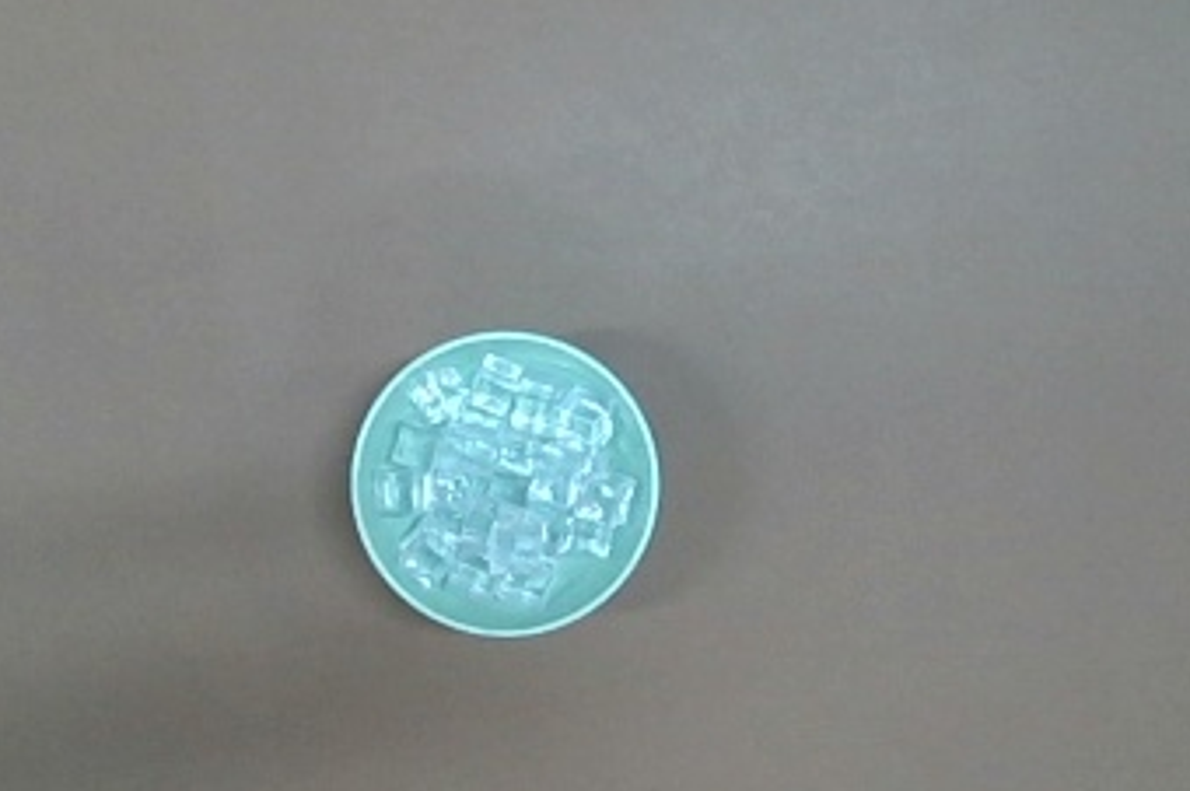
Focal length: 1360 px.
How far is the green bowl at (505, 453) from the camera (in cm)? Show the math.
True span ≈ 13.6 cm
Opposite edges: (351, 484), (659, 484)
Span in pixels = 659 − 351 = 308 px
Distance = focal length × true span ÷ span in pixels = 1360 × 13.6 ÷ 308 = 60.1 cm
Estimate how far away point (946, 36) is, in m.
0.628
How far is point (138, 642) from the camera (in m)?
0.653
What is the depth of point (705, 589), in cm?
65.1
